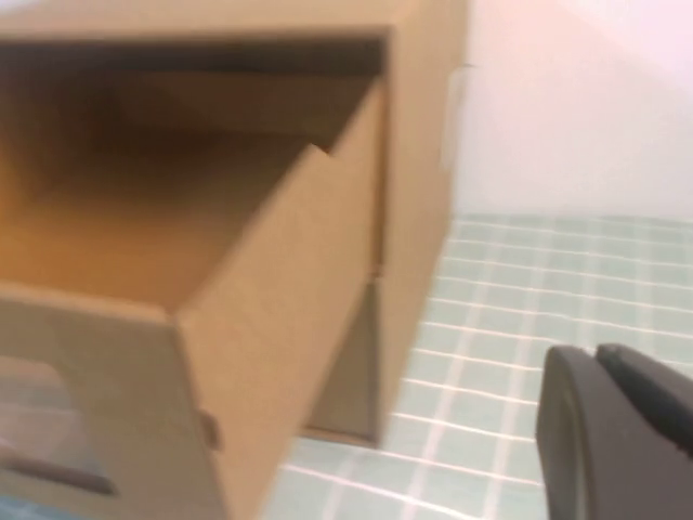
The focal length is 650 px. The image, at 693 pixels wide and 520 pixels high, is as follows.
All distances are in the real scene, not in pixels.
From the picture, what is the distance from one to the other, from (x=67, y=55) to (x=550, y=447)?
0.508 metres

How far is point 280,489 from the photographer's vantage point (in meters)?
0.428

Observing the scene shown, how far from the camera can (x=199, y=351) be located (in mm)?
196

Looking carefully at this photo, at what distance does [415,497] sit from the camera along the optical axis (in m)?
0.416

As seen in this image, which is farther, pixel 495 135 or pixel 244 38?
pixel 495 135

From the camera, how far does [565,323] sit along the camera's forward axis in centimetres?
56.1

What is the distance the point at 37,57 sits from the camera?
481 millimetres

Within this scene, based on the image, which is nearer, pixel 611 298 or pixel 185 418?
pixel 185 418

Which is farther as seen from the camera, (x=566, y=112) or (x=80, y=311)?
(x=566, y=112)

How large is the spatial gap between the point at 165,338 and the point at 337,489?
0.899 feet

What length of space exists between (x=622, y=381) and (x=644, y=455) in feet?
0.076

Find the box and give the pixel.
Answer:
(271, 335)

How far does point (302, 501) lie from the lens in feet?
1.373

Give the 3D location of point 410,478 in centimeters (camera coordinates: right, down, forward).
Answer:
(4.8, 13.8, 42.9)

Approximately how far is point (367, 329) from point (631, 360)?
11.67 inches

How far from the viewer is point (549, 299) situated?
1.945 feet

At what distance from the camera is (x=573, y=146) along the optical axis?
2.207 ft

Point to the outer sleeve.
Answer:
(417, 164)

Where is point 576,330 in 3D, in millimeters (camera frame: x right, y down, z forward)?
(200, 53, 551)
